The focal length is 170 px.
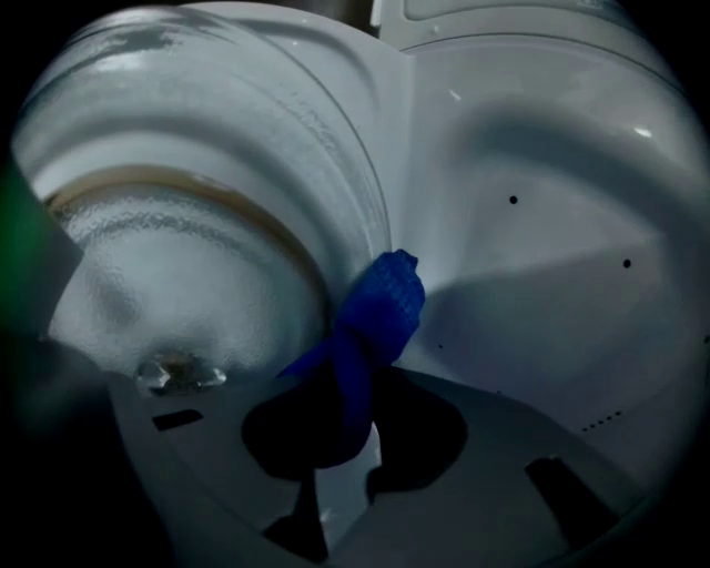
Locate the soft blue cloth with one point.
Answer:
(377, 304)

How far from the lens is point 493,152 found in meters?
0.054

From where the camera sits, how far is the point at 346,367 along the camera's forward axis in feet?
0.286

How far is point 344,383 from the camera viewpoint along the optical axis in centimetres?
8.5
